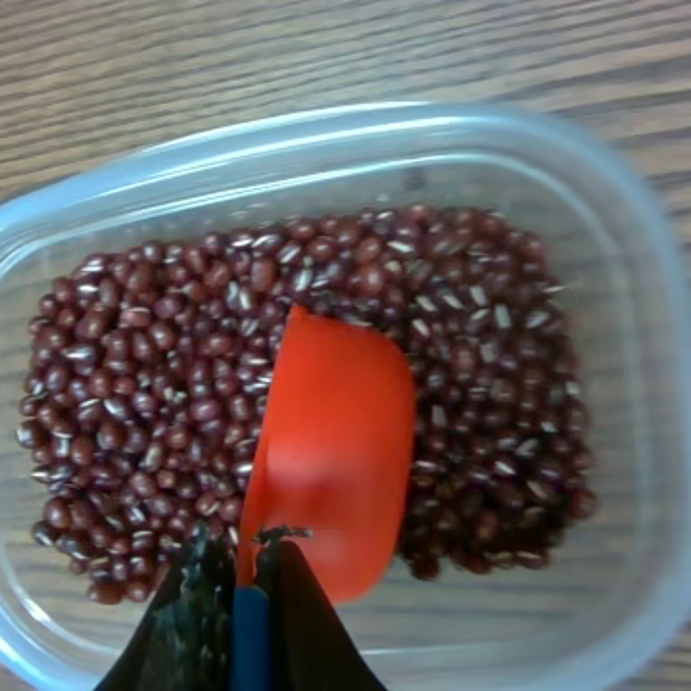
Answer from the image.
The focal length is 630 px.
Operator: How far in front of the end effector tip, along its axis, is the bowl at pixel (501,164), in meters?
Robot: Around 0.052 m
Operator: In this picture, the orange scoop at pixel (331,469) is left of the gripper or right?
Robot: Right
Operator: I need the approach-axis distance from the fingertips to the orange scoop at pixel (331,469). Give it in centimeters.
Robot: Around 2.5 cm
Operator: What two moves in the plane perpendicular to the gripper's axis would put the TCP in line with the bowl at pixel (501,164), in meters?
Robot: 0.046 m to the right / 0.053 m up
